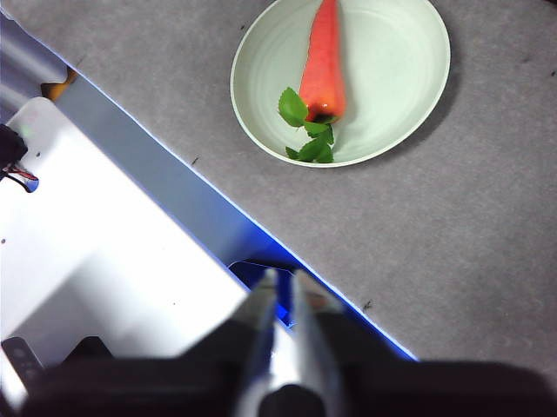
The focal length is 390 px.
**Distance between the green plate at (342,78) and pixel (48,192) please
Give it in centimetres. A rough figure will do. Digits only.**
35

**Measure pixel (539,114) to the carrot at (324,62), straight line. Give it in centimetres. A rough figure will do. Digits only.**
18

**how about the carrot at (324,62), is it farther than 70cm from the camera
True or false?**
false

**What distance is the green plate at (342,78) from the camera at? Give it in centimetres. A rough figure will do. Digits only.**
36

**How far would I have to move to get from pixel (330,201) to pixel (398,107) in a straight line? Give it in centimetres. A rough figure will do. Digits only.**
11

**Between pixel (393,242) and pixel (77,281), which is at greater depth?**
pixel (77,281)

